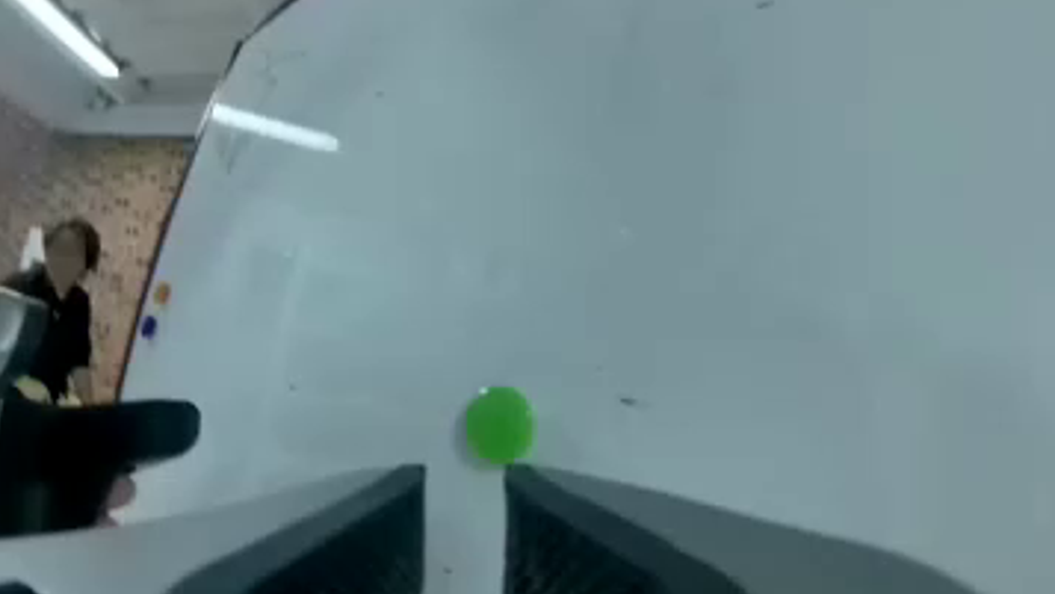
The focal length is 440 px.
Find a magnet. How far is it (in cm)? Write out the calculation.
Pixel: (497, 429)
Edge pixels: (497, 388), (497, 465)
Size in the image = 465 - 388 = 77 px
Physical size ≈ 3.2 cm
Distance from the camera = focal length × physical size / size in the image = 440 × 3.2 / 77 = 18.3 cm
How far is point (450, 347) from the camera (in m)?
0.204
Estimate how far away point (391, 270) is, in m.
0.245
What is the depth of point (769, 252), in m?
0.138
